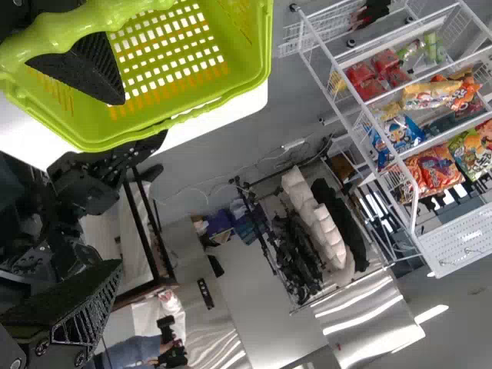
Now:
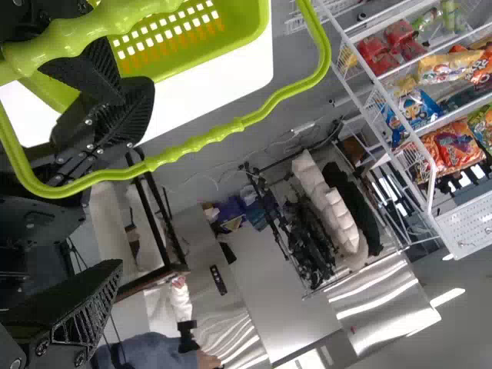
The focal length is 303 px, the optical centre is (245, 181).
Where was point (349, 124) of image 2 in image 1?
[337, 142]
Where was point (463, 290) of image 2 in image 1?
[447, 307]
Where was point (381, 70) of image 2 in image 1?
[368, 95]
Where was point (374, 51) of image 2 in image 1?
[362, 77]
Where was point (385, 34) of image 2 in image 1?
[372, 62]
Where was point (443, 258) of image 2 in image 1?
[428, 275]
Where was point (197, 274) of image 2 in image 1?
[185, 287]
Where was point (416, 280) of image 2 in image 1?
[401, 297]
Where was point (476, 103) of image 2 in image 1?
[455, 130]
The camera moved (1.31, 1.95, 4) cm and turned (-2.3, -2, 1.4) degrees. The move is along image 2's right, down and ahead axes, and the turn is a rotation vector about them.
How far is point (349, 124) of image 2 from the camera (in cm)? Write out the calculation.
Match in image 1: (337, 142)
Lens distortion: small
With the camera's turn undone = (337, 142) rotated by (2.3, 2, -1.4) degrees = (348, 127)
Shift in y = 127 - 124 = 3 px, too small to triangulate
Depth: about 351.2 cm
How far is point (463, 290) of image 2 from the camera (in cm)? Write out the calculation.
Match in image 1: (447, 307)
Lens distortion: small
With the camera's turn undone = (447, 307) rotated by (2.3, 2, -1.4) degrees = (462, 291)
Shift in x = 462 - 463 = -1 px, too small to triangulate
Depth: about 454.1 cm
